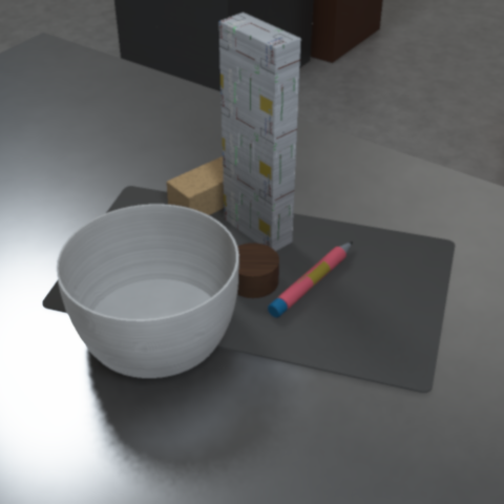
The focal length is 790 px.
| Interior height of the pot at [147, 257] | 3.2in |
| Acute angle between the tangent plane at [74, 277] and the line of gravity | 7° |
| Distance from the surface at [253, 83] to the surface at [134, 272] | 8.5in |
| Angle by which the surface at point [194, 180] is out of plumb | 90° |
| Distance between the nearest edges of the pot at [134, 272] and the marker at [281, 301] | 1.5in |
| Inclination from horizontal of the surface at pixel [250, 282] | 90° |
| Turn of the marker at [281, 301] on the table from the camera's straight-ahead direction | 39° |
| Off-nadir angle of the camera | 51° |
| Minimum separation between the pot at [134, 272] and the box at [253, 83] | 3.0in |
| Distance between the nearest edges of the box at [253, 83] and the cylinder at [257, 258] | 0.8in |
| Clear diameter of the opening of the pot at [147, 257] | 6.1in |
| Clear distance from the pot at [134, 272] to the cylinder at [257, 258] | 0.5in |
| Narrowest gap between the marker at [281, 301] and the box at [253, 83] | 1.8in |
